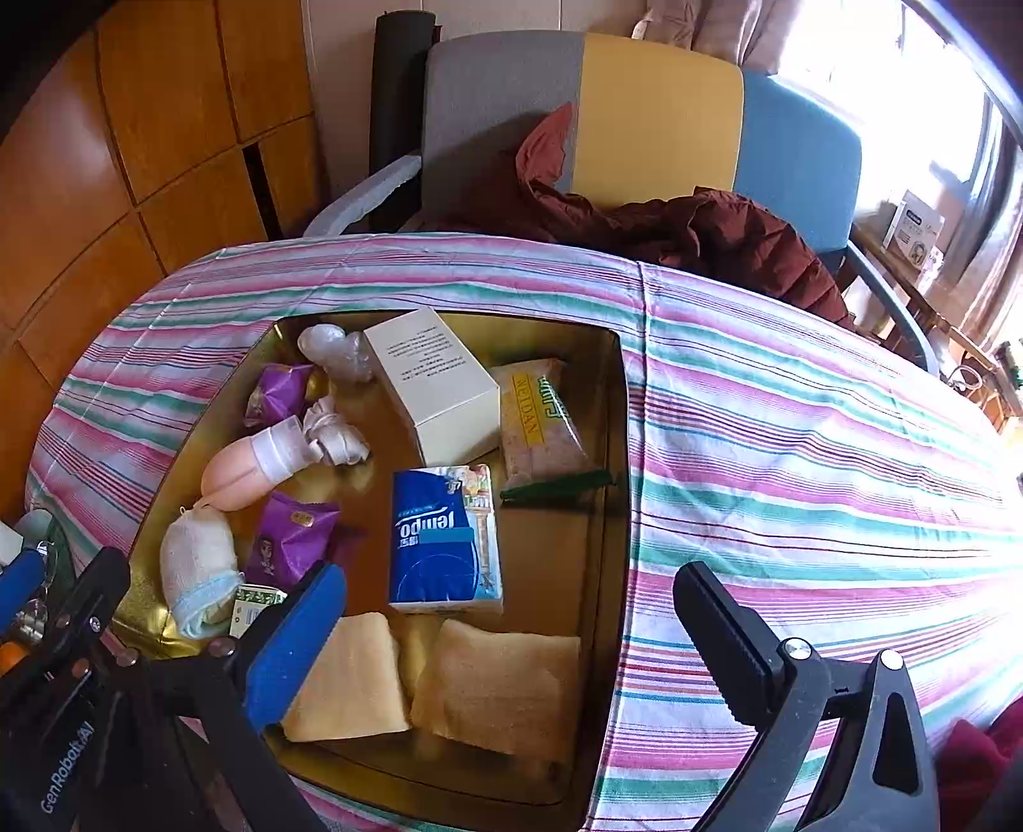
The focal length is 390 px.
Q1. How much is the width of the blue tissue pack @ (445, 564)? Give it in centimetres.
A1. Probably around 5.1 cm.

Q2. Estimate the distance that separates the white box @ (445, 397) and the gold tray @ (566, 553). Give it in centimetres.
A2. Close to 10.8 cm.

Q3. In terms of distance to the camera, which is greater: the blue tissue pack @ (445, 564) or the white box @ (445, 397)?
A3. My answer is the white box.

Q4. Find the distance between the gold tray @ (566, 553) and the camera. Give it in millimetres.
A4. Around 214 mm.

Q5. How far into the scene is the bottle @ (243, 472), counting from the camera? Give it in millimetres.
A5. Estimated at 199 mm.

